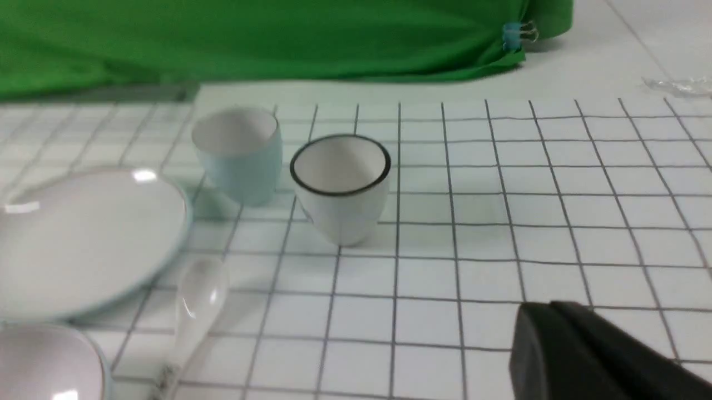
Estimate the distance between the camera and point [369, 314]. In millimetres, please. A rough figure will do. Digits only.
Answer: 371
Give me the range from the camera to point [293, 331]. In millimetres, please. A rough figure will do. Digits only.
Answer: 362
How far is point [394, 80] from where the picture was taken in millimetres? A rough figure will do. Digits only.
Answer: 618
